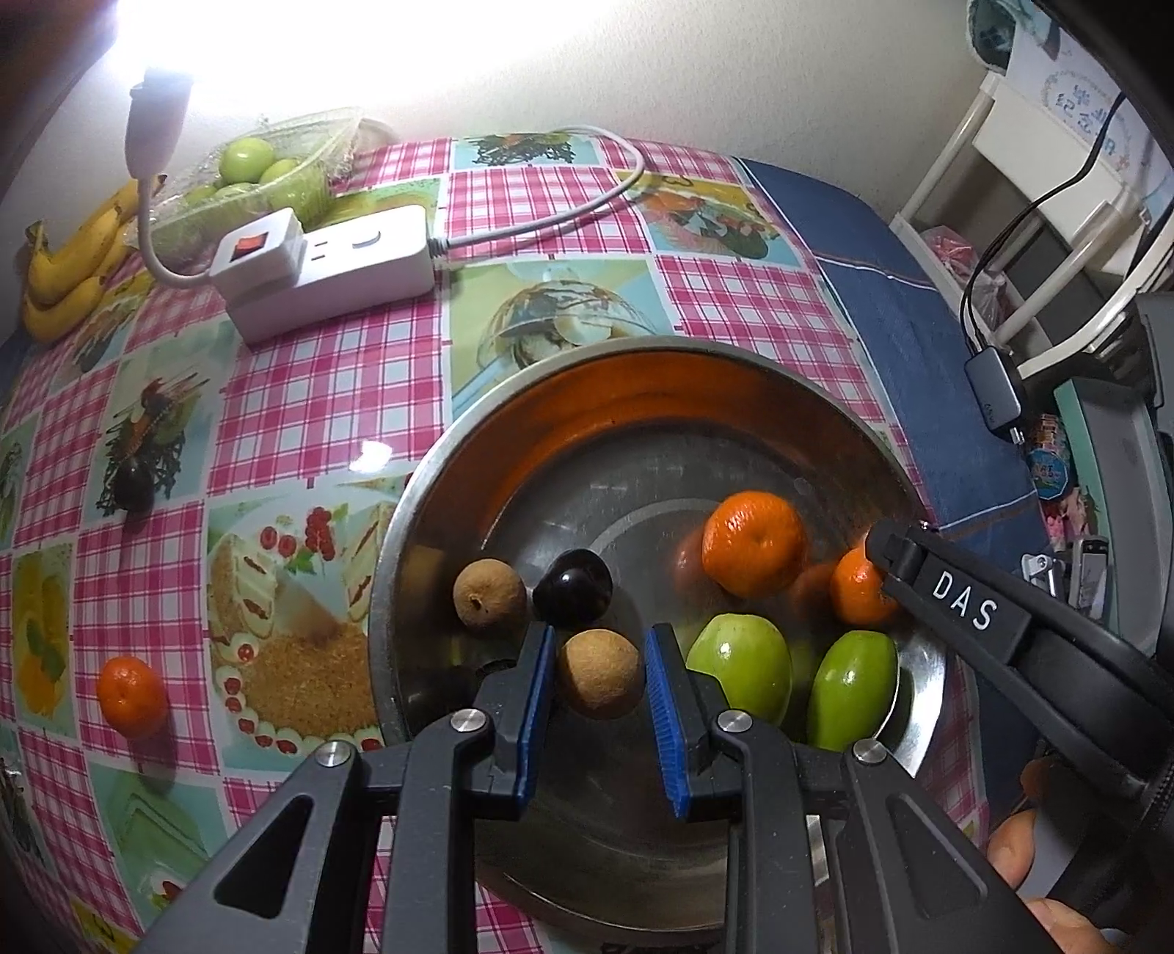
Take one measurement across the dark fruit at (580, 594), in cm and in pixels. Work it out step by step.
True size ≈ 2.3 cm
Endpoints: (547, 572), (604, 611)
Size in pixels = √((604 - 547)² + (611 - 572)²) = 69 px
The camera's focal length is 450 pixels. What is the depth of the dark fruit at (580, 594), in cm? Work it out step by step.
Distance from the camera = focal length × true size / size in pixels = 450 × 2.3 / 69 = 15.0 cm
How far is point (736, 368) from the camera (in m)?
0.177
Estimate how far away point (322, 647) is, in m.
0.142
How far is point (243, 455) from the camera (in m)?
0.159
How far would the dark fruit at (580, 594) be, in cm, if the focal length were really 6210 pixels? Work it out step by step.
Distance from the camera = focal length × true size / size in pixels = 6210 × 2.3 / 69 = 207.0 cm
